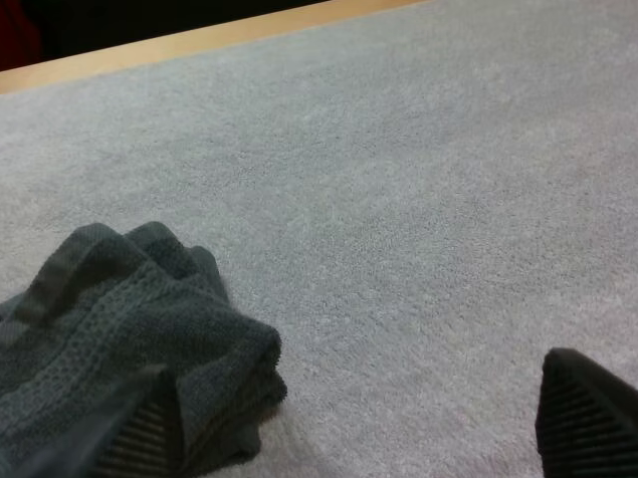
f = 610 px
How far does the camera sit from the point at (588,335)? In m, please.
Around 0.364 metres.

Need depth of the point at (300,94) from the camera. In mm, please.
The point at (300,94) sits about 581 millimetres away.

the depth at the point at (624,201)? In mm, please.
About 441 millimetres.

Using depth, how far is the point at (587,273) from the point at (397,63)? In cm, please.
The distance is about 29.9 centimetres.

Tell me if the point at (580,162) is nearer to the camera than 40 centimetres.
no

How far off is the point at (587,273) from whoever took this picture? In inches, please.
Maybe 15.6 inches.

